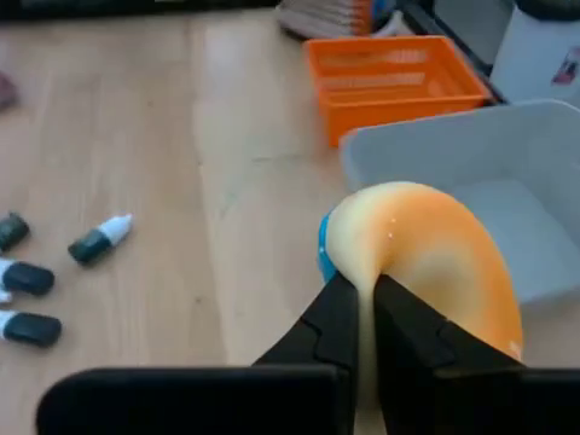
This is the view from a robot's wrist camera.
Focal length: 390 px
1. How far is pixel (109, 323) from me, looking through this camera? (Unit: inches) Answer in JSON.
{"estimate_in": 10.8}
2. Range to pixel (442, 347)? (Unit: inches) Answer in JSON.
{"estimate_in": 2.4}
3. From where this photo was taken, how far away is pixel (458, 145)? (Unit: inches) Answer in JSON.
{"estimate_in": 11.3}
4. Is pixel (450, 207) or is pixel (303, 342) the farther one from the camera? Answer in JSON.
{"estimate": "pixel (450, 207)"}
